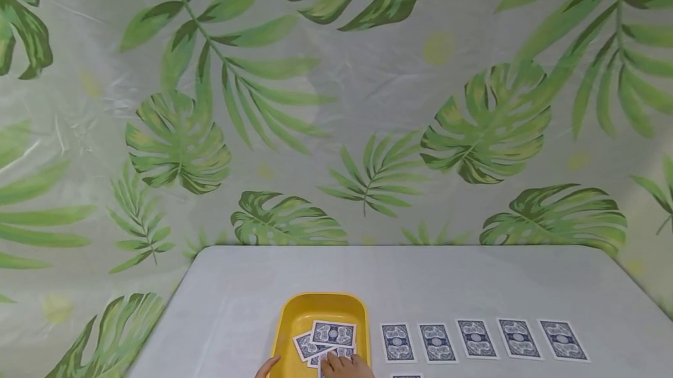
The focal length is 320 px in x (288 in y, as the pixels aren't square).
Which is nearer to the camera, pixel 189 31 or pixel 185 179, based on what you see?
pixel 189 31

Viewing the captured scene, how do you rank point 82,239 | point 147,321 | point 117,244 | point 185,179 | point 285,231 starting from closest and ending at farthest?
point 82,239 → point 117,244 → point 147,321 → point 185,179 → point 285,231

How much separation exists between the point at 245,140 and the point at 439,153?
0.398 metres

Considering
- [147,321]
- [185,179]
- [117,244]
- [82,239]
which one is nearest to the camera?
[82,239]

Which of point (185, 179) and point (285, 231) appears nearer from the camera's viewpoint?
point (185, 179)

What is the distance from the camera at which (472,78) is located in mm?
583

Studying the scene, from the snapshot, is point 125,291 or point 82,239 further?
point 125,291

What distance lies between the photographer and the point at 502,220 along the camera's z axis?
755mm

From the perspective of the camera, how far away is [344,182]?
69.9cm

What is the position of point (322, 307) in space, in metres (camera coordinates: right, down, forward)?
(-0.027, 0.258, 0.605)

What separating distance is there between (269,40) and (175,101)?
0.216 metres

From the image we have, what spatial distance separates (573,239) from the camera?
792mm

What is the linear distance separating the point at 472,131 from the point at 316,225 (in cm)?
41.2

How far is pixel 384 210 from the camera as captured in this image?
752 millimetres

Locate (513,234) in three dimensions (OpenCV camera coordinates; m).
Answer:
(0.419, 0.122, 0.786)

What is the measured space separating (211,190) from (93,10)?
0.415 meters

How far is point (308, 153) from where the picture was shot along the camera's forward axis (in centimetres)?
65.9

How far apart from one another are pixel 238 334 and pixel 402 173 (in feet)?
1.623

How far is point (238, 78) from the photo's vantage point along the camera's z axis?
0.599 meters

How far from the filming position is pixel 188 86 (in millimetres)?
575

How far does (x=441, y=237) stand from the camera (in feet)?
2.628

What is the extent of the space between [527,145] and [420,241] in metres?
0.332

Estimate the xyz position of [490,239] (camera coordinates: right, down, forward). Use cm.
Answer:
(37.4, 14.0, 79.9)
